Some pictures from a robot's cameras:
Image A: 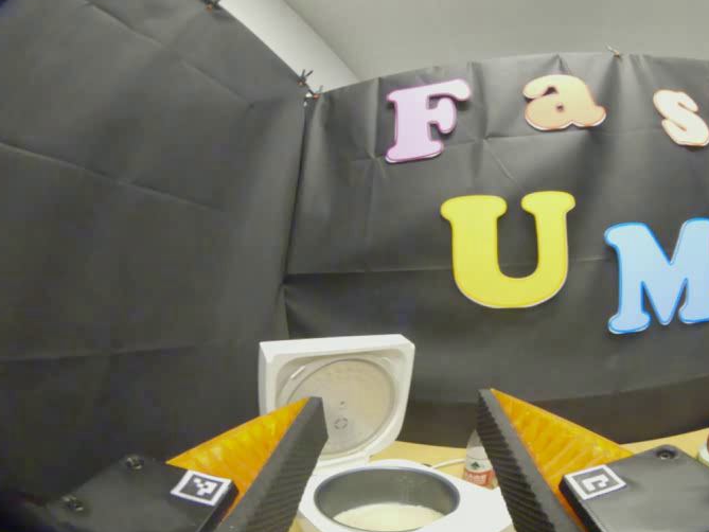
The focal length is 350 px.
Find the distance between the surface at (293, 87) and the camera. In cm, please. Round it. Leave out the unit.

115

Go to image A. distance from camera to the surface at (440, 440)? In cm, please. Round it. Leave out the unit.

80

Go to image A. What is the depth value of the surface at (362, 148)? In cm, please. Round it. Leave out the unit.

105

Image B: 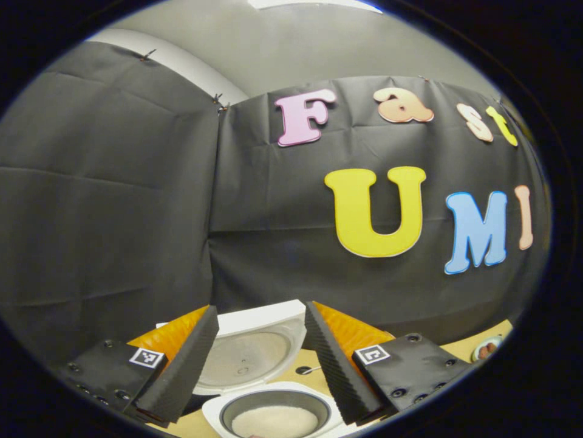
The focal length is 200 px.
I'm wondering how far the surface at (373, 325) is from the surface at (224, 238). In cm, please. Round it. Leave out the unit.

70

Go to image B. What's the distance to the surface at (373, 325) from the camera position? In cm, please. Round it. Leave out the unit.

55

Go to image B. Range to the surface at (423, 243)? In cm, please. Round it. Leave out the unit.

54

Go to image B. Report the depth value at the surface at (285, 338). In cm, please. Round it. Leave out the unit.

27

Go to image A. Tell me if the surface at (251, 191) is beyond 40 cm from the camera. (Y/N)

Y.

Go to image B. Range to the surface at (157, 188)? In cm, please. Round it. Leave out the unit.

56

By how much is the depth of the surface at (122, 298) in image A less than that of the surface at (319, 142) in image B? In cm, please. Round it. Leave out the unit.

10

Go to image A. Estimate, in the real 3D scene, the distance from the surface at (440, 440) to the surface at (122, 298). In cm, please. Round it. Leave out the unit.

87

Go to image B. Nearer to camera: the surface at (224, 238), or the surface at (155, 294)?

surface at (155, 294)

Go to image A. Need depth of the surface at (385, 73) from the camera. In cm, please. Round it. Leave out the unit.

253

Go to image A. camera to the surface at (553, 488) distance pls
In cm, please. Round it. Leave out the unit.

6

